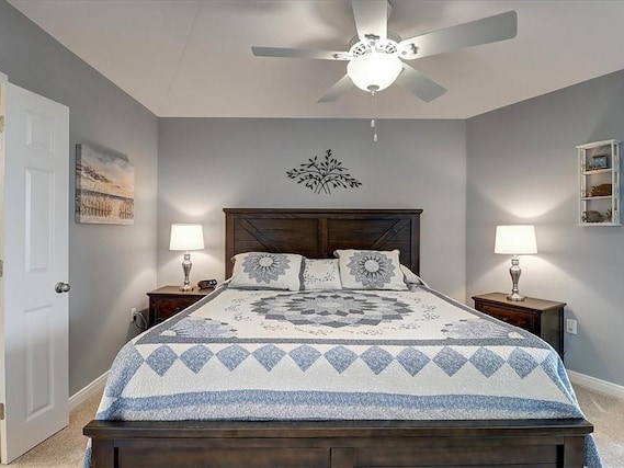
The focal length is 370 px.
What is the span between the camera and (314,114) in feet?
13.2

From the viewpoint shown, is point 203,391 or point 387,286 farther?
point 387,286

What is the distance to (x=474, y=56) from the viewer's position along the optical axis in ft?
10.1

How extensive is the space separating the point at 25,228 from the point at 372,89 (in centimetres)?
219

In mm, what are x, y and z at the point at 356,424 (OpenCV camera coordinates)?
(194, 827, 1619)

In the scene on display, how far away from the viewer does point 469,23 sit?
1.87m

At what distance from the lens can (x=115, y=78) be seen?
317 cm

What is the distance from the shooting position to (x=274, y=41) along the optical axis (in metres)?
2.85

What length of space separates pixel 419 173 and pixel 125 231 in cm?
308

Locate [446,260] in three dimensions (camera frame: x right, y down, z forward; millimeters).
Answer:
(1504, 294, 4176)

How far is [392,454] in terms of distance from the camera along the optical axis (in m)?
1.63

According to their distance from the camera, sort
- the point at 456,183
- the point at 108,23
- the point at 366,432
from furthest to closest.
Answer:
the point at 456,183
the point at 108,23
the point at 366,432

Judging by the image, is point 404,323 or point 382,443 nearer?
point 382,443

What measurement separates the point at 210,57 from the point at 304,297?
7.02 feet

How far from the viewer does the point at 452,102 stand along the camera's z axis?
3790 millimetres

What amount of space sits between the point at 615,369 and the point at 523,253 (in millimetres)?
1105

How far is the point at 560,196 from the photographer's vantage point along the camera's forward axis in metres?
3.35

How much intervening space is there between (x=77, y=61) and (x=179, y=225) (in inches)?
62.9

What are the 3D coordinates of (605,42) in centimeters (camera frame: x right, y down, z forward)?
(213, -139, 272)

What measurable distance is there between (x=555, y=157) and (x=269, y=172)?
9.10 feet

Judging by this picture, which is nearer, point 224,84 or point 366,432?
point 366,432

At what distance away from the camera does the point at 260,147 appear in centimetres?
413

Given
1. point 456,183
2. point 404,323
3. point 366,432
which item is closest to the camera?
point 366,432
